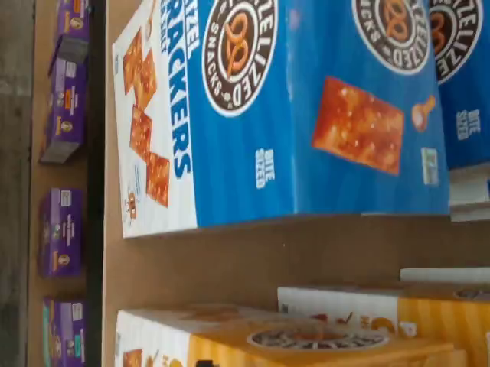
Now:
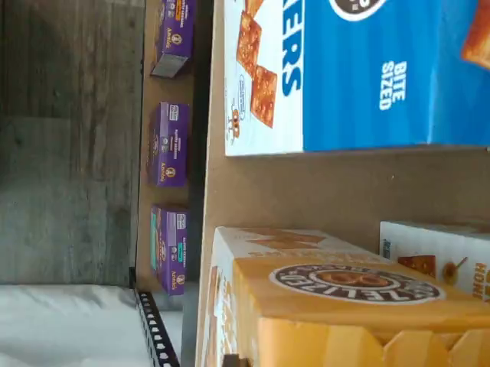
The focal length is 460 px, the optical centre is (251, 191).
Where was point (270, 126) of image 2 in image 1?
[166, 206]
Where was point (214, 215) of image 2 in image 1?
[114, 301]
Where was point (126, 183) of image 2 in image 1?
[13, 276]
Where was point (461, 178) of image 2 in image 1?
[342, 241]
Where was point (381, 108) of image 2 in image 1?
[258, 186]
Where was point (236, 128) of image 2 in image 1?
[133, 210]
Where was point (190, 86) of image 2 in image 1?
[82, 171]
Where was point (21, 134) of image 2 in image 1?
out of view
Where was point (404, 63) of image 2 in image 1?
[271, 150]
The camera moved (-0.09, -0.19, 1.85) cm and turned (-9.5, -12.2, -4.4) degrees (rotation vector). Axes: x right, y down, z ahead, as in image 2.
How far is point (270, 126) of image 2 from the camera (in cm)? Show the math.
Same point in image 1: (166, 206)
Lens distortion: small
With the camera's turn undone = (166, 206) rotated by (9.5, 12.2, 4.4) degrees = (267, 127)
Disparity in x = 267 - 270 = -3 px, too small to triangulate
Depth by eye ~ 22.7 cm
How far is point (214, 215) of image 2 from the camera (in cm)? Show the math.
Same point in image 1: (114, 301)
Lens distortion: small
With the camera's turn undone = (114, 301) rotated by (9.5, 12.2, 4.4) degrees = (213, 213)
Disparity in y = 213 - 215 = -2 px, too small to triangulate
Depth by eye ~ 31.6 cm
